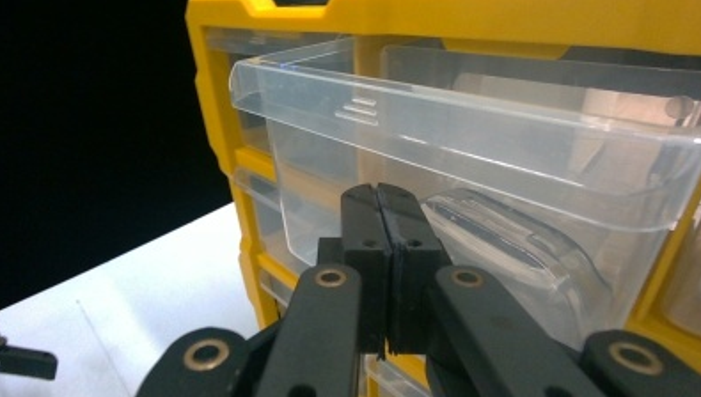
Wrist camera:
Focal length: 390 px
[INFO] depth at the drawer at pixel [462, 155] (millimeters): 84
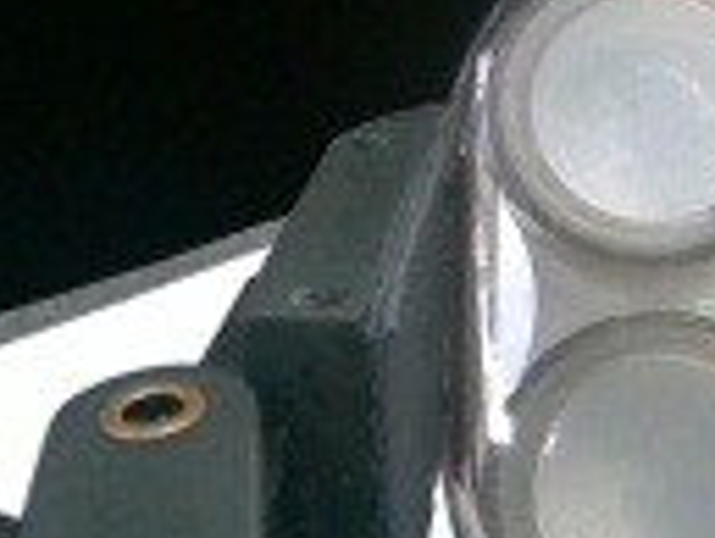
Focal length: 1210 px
[INFO] depth at the spot at [52, 269] (millimeters): 1433
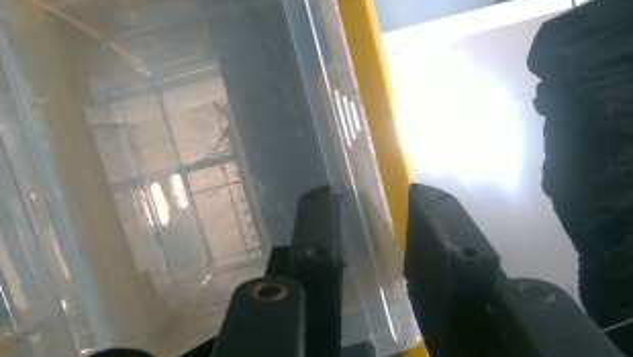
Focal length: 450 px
[INFO] depth at the spot at [397, 127] (millimeters): 127
